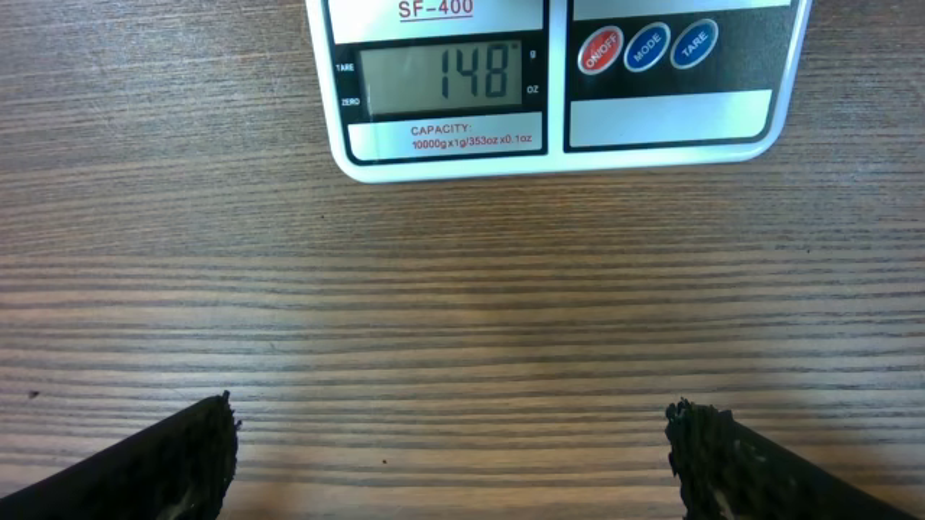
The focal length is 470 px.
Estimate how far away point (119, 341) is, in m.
0.20
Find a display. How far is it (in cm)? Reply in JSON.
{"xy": [431, 78], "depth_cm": 15.0}
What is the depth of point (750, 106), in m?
0.15
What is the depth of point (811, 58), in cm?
16.3
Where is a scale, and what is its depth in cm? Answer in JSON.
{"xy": [480, 87], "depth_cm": 15.1}
